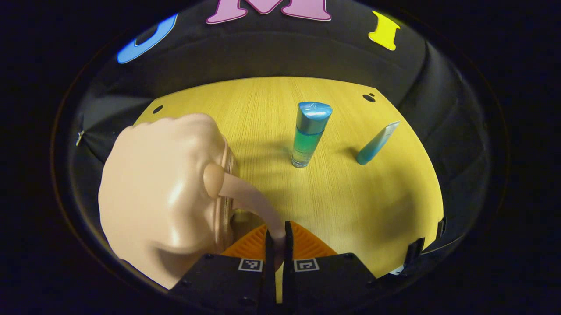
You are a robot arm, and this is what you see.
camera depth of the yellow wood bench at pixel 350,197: 9.3 inches.
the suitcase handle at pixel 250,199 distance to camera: 4.8 inches.
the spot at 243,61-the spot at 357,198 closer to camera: The spot at 357,198.
